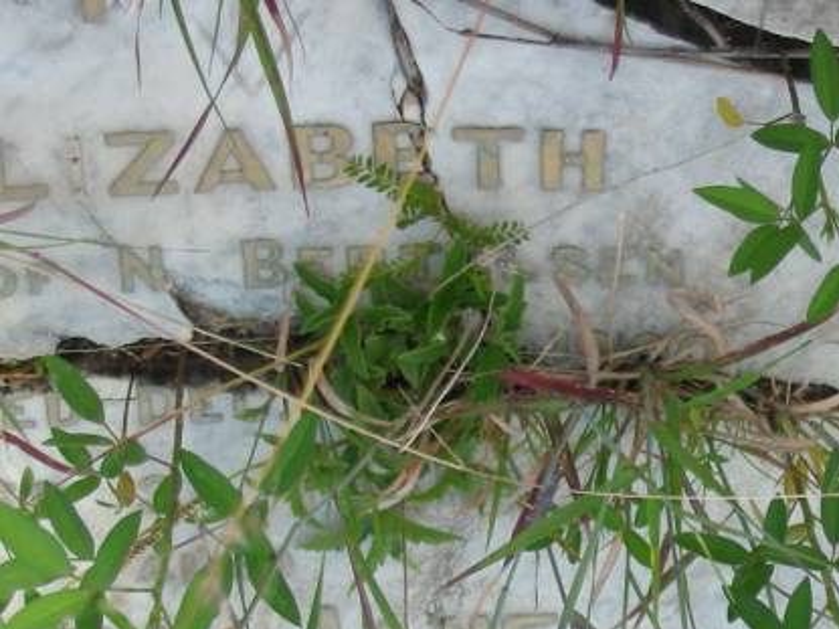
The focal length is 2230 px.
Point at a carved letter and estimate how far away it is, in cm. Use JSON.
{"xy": [241, 164], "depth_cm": 101.3}
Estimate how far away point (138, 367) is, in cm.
107.0
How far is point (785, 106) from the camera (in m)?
1.01
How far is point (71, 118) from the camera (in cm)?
100.1
